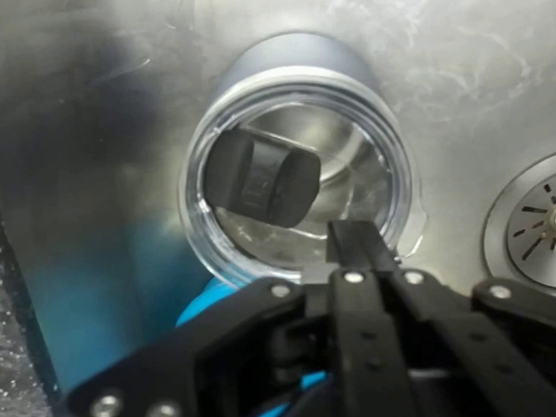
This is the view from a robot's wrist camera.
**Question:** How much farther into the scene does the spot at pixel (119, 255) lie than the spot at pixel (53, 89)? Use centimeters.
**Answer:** About 7.4 cm

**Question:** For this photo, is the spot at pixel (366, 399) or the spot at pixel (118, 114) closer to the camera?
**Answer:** The spot at pixel (366, 399)

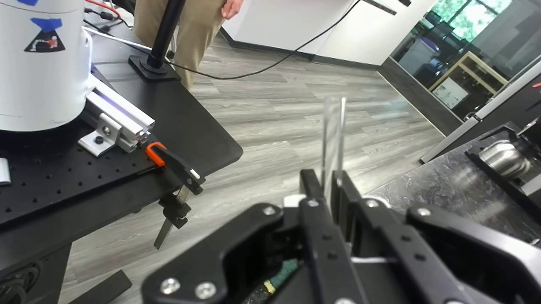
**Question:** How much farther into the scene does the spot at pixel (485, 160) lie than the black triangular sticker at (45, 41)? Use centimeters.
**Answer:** About 93.7 cm

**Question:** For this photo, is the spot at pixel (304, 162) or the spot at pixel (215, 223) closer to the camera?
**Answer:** The spot at pixel (215, 223)

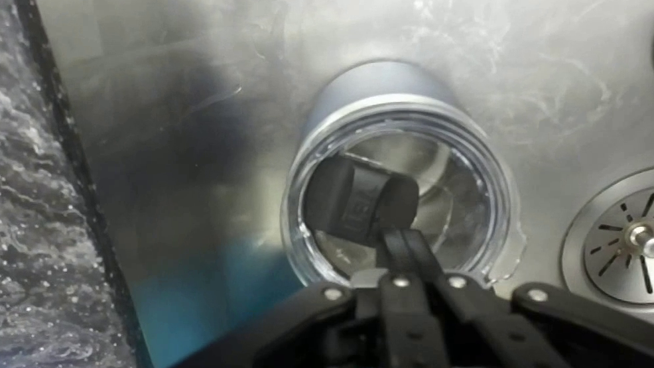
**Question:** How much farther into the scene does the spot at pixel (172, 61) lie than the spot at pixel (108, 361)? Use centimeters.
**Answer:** About 7.0 cm

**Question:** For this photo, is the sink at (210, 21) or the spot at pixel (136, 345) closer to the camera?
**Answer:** The spot at pixel (136, 345)

